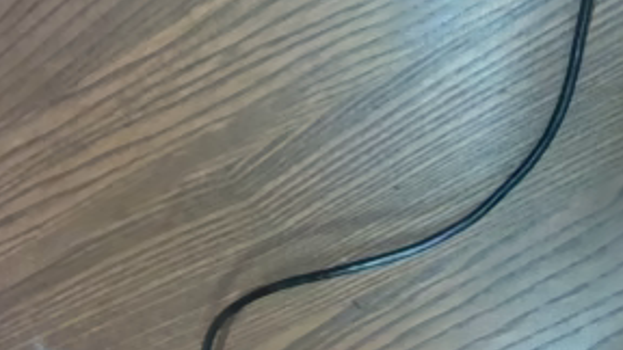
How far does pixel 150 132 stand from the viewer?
14.92 inches

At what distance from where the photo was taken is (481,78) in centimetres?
30.9

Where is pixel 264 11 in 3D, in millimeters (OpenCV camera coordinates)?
(-20, -77, 338)

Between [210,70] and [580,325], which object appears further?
[210,70]

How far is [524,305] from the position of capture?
13.07 inches

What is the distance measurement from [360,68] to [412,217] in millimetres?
76

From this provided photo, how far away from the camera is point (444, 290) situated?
13.59 inches

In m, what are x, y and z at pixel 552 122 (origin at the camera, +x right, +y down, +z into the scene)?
(0.107, -0.023, 0.299)

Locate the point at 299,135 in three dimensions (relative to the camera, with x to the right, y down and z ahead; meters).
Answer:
(-0.004, -0.020, 0.349)

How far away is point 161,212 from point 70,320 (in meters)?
0.094

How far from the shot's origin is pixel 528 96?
303mm

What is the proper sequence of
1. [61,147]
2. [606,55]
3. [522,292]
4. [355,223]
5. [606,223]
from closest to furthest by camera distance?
[606,55] < [606,223] < [522,292] < [355,223] < [61,147]

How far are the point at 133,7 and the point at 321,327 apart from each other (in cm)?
18.6

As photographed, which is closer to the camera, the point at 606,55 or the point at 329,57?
the point at 606,55

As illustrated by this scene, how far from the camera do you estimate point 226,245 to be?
382mm

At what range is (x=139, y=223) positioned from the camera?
0.398m

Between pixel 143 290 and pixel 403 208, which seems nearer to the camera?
pixel 403 208

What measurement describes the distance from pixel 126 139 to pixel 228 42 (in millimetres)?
79

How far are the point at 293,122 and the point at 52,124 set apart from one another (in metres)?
0.134

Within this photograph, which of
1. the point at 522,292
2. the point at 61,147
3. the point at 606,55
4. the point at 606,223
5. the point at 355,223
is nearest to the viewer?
the point at 606,55

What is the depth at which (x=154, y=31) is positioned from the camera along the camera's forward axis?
362mm

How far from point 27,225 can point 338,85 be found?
201 millimetres

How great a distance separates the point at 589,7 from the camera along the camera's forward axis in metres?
0.281
